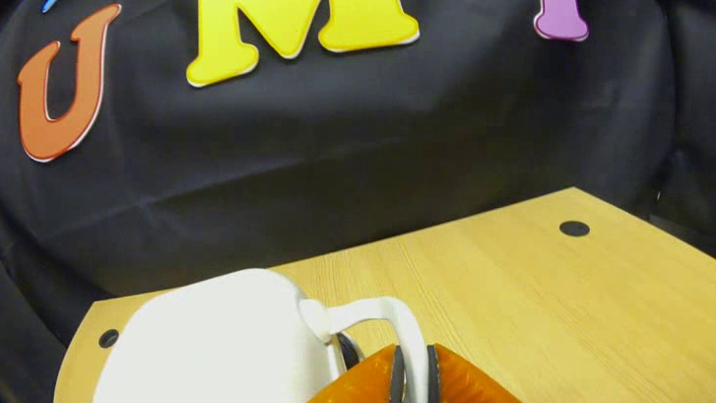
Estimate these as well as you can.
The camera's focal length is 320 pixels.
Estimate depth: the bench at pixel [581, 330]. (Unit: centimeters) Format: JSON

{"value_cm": 24.0}

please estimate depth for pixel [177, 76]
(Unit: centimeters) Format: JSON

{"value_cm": 36.0}

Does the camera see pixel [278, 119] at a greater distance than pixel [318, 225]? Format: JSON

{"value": false}

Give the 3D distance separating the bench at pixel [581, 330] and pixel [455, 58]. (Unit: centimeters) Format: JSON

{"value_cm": 44.9}

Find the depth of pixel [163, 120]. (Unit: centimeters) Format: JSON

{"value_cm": 37.8}

